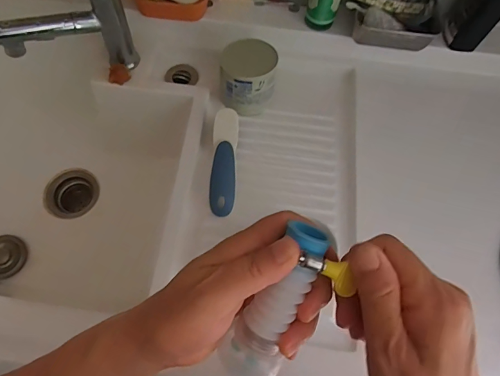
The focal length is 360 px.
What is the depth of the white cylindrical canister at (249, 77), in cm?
57.8
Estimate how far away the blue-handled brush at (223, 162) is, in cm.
54.7
